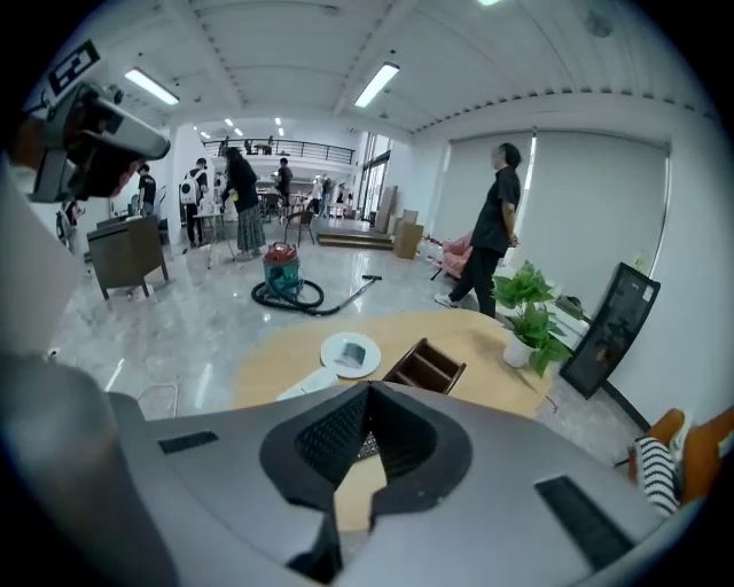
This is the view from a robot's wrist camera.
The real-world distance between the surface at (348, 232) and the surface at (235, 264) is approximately 2.74 m.
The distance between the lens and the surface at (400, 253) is 3.45 m.
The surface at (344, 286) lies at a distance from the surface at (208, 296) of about 1.38 m.
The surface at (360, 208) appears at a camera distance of 5.52 m.
